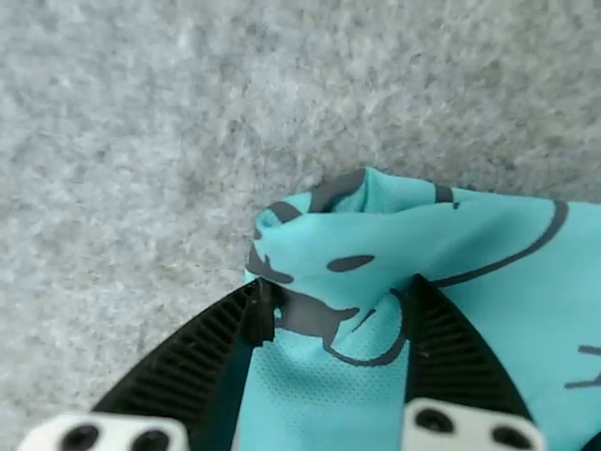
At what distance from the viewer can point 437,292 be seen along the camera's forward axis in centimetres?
11.7

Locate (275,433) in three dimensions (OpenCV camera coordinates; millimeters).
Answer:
(-4, 68, 138)

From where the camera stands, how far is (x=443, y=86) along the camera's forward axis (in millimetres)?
107

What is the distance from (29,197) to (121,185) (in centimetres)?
2.6

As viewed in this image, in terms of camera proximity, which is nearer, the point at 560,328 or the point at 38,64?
the point at 38,64

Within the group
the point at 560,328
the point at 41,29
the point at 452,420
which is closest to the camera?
the point at 452,420

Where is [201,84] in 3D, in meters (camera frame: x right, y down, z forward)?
(-0.022, -0.034, 0.106)

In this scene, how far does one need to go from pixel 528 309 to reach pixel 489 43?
77 millimetres

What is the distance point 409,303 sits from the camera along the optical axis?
11.8 cm

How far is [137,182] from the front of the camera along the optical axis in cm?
11.5

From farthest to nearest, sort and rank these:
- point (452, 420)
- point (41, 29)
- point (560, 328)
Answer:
point (560, 328) → point (41, 29) → point (452, 420)

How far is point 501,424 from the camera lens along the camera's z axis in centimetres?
7.4

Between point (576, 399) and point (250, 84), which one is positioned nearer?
point (250, 84)

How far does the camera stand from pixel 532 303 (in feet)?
0.420

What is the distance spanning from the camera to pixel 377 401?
0.136 metres

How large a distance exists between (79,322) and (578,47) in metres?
0.156

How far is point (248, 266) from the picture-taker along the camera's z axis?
0.399 ft

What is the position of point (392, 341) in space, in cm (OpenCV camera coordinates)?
(3.1, 3.7, 12.9)

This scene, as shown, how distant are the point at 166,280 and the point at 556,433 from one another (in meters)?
0.135

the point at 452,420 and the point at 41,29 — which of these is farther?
the point at 41,29

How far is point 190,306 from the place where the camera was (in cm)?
13.0

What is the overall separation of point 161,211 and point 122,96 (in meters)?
0.031

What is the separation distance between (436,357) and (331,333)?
0.134 ft
